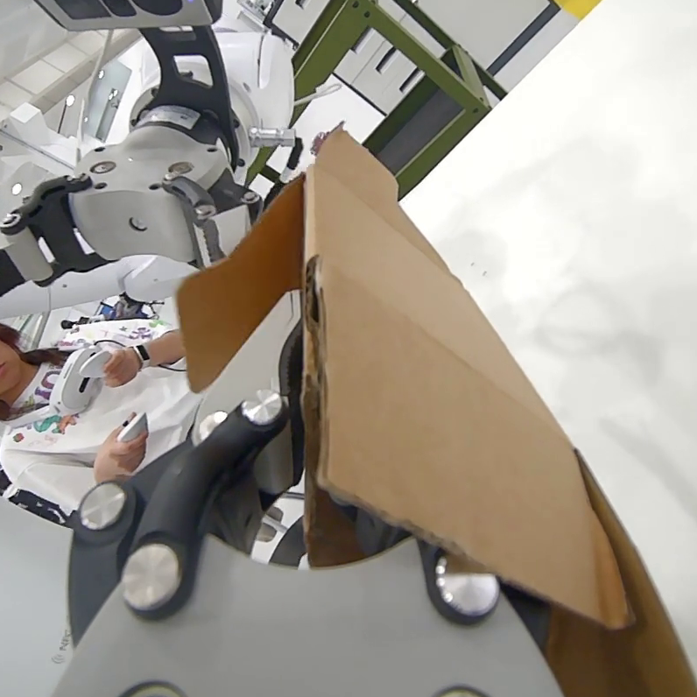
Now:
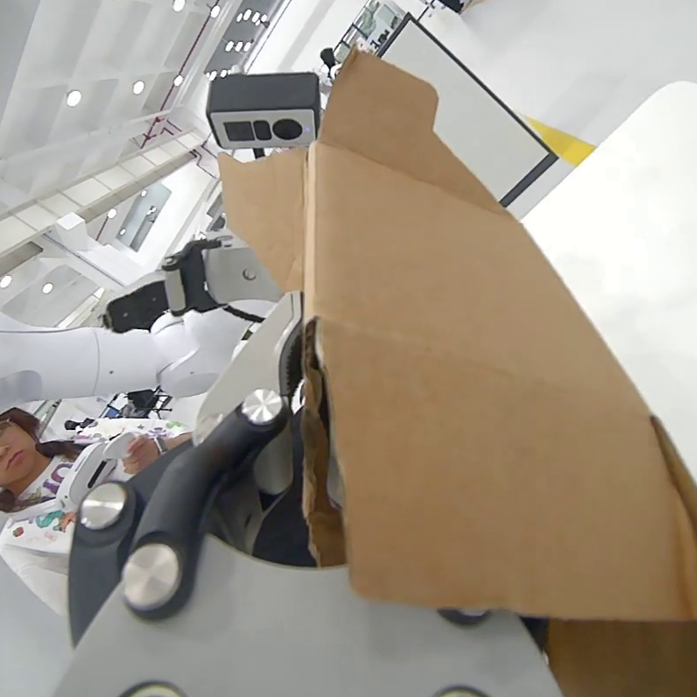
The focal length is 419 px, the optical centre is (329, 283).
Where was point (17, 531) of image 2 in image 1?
[18, 437]
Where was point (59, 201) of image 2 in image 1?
[9, 91]
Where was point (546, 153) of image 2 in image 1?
[547, 3]
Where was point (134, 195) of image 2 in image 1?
[90, 77]
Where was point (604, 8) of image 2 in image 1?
out of view
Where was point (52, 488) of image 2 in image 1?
[45, 394]
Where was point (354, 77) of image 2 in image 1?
moved
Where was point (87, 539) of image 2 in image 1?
on the gripper
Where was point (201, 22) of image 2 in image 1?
out of view
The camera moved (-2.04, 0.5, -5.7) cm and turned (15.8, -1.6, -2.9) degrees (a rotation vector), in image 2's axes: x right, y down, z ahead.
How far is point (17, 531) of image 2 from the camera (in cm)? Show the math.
In image 1: (18, 437)
Lens distortion: too large to triangulate
Estimated depth ≈ 82.0 cm
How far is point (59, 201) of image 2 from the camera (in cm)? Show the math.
In image 1: (9, 91)
Lens distortion: too large to triangulate
Estimated depth ≈ 584.0 cm
